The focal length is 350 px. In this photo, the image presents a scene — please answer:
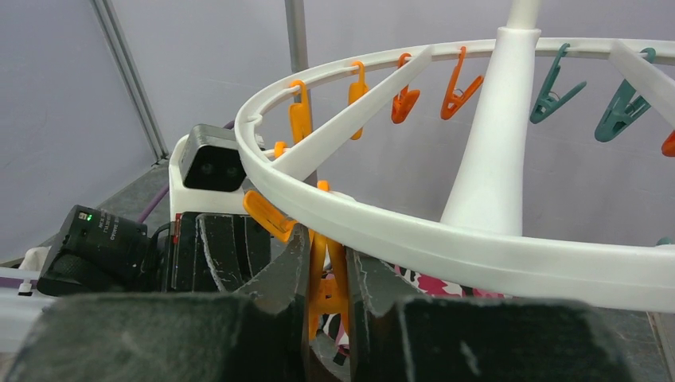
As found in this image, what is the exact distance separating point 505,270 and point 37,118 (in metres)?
0.937

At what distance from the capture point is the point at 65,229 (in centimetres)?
24.6

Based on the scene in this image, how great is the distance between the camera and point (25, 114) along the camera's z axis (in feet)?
2.296

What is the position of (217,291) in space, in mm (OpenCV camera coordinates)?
(-75, 63, 219)

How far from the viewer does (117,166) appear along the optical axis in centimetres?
91.2

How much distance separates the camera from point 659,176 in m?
0.519

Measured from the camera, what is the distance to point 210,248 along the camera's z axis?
214mm

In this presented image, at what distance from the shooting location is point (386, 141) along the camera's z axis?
0.687 metres

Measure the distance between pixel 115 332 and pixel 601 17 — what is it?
1.977 feet

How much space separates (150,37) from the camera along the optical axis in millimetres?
785

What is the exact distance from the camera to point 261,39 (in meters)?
0.673

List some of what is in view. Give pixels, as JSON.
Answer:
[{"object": "round white hanger", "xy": [446, 239]}]

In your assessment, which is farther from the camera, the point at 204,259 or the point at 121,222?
the point at 121,222

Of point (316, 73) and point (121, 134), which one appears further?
point (121, 134)

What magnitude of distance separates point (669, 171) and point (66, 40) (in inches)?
44.69

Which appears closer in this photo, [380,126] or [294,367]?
[294,367]

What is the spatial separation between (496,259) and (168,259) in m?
0.202

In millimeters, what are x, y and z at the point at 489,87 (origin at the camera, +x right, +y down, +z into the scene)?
(83, -56, 184)
